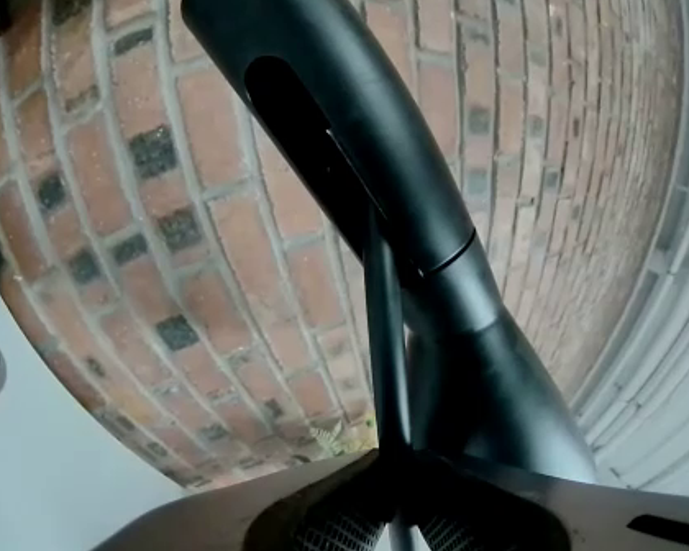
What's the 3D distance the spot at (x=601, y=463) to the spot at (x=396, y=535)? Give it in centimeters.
~225.3 centimeters
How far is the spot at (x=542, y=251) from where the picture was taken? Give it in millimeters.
~392 millimeters
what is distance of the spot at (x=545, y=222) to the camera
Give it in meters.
~0.365 meters
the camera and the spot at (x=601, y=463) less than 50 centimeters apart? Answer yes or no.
no
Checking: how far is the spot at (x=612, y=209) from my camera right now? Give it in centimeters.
~41.9 centimeters
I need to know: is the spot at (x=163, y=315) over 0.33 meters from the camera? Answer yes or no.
no
